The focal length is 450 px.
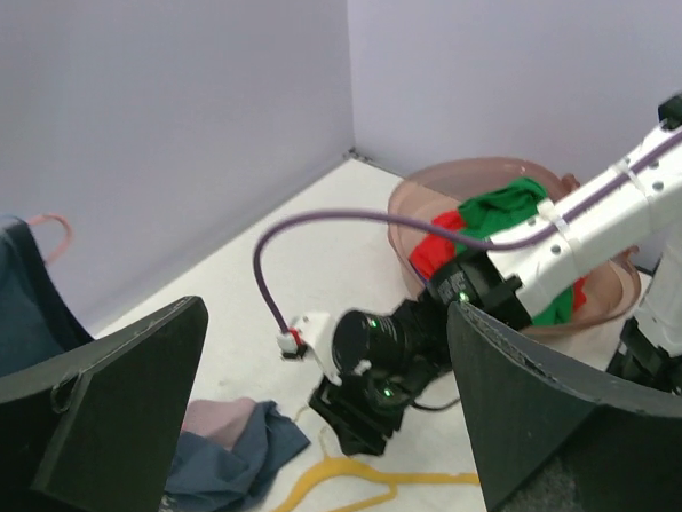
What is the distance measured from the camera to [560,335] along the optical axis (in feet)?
2.094

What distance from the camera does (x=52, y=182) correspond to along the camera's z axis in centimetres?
65.8

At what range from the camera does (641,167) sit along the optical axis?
348 millimetres

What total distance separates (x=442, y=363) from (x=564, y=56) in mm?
608

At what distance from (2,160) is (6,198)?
0.055 metres

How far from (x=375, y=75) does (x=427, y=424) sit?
0.748 m

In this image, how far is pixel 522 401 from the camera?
87mm

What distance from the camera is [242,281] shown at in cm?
86.0

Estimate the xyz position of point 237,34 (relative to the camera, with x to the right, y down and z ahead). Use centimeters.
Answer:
(-18.1, -38.7, 78.4)

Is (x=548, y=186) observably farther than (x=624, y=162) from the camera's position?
Yes

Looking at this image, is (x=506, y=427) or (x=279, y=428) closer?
(x=506, y=427)

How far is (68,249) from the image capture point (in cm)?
72.1

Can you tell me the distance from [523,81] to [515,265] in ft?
1.843

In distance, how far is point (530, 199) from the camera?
27.65 inches

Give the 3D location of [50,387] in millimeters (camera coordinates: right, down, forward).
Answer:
(-48, 22, 74)

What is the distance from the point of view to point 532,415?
3.25 inches

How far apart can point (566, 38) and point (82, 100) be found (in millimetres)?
752

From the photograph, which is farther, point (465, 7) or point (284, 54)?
point (284, 54)

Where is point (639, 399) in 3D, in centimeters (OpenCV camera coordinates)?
(4.6, 2.2, 6.8)

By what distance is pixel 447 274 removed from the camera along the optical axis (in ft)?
1.338

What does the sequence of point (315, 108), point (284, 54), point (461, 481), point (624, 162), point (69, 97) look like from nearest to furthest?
point (624, 162) → point (461, 481) → point (69, 97) → point (284, 54) → point (315, 108)

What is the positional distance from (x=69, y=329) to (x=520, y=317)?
1.394 feet

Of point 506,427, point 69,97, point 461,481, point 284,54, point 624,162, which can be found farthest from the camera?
point 284,54
